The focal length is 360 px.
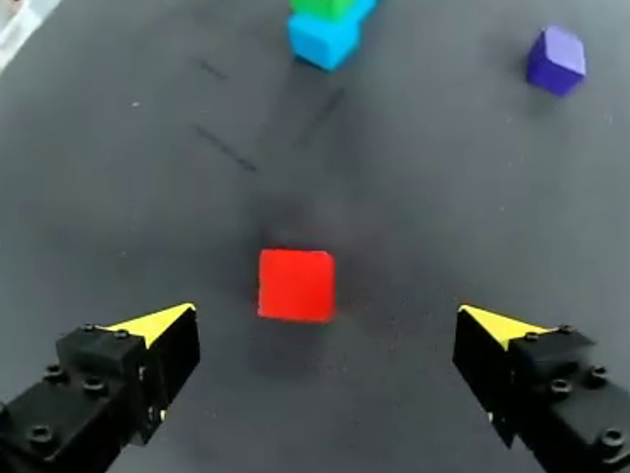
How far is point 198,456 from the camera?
0.175 metres

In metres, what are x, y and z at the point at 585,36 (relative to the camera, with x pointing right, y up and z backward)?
(0.209, 0.143, -0.182)

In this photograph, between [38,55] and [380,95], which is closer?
[380,95]

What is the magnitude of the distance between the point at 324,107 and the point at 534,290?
0.521 ft

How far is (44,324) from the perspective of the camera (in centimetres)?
19.6

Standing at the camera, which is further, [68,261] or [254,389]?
[68,261]

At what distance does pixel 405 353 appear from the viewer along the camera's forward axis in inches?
6.78

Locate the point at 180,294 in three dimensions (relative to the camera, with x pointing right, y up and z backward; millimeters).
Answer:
(-75, -34, -190)

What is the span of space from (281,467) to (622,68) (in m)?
0.358

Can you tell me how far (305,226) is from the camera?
0.614 ft

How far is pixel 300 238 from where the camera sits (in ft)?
0.612

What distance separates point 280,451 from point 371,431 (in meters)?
0.050

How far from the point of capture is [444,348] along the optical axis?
0.558ft

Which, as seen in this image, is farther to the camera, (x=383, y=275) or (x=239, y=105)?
(x=239, y=105)

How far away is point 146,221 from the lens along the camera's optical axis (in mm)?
198

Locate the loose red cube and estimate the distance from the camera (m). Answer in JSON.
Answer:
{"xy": [297, 283], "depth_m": 0.153}

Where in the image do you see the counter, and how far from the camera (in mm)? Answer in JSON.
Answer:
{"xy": [105, 207], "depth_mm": 203}

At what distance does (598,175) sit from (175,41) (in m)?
0.306

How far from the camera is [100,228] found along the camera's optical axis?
20.2 centimetres
